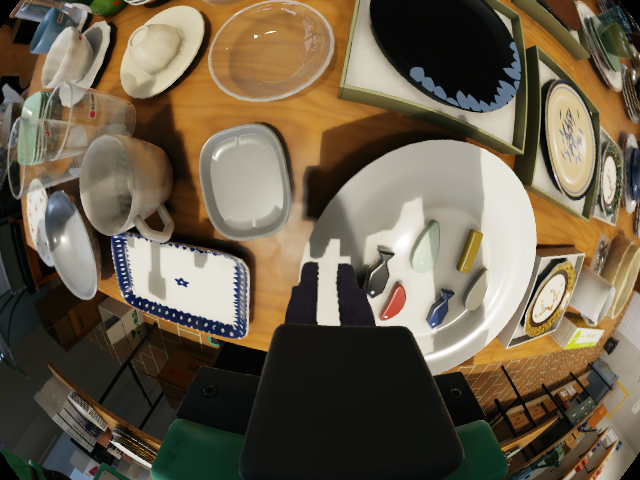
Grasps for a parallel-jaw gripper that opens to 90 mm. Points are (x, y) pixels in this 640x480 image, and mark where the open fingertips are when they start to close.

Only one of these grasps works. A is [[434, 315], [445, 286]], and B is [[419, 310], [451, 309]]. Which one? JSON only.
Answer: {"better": "B", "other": "finger_hits_object"}

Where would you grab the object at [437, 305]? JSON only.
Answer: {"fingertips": [[422, 306], [452, 307]]}

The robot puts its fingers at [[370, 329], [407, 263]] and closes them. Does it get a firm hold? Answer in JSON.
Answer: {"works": false, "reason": "blocked"}

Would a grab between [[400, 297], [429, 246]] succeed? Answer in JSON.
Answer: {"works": false, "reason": "finger_hits_object"}

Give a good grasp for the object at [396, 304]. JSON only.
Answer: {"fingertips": [[381, 322], [404, 273]]}

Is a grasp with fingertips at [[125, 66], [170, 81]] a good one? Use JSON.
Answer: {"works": false, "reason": "slips"}

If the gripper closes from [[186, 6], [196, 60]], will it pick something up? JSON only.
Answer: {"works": false, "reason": "misses"}

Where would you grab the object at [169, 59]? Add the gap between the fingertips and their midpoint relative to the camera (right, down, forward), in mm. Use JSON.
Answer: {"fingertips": [[162, 72], [171, 21]], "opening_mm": 68, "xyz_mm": [-156, -198, 138]}

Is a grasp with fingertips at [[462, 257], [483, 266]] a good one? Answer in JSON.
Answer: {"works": false, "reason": "finger_hits_object"}

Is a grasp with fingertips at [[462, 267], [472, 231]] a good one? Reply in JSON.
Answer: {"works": false, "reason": "too_narrow"}

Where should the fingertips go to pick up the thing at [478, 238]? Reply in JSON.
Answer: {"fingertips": [[454, 246], [479, 252]]}

